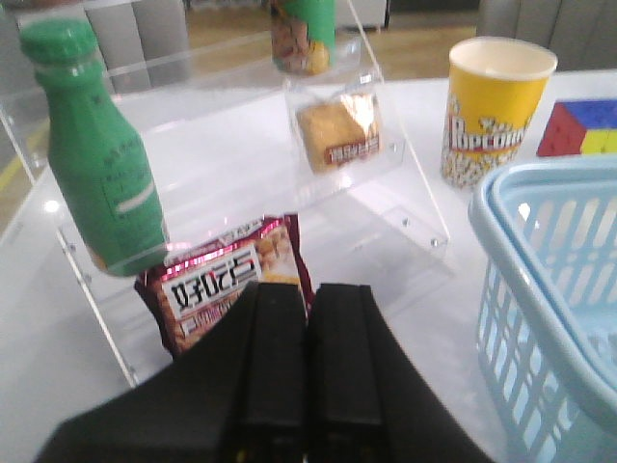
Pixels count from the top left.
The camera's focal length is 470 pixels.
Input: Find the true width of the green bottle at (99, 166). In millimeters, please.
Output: The green bottle at (99, 166): about 61 millimeters.
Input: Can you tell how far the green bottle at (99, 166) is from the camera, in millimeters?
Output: It's roughly 328 millimeters from the lens.
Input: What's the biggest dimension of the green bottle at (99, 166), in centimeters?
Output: Roughly 19.0 centimeters at its longest.
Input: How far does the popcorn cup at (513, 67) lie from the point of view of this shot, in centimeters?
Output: Close to 59.1 centimeters.
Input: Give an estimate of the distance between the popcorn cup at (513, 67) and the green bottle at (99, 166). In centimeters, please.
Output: It's about 49.9 centimeters.
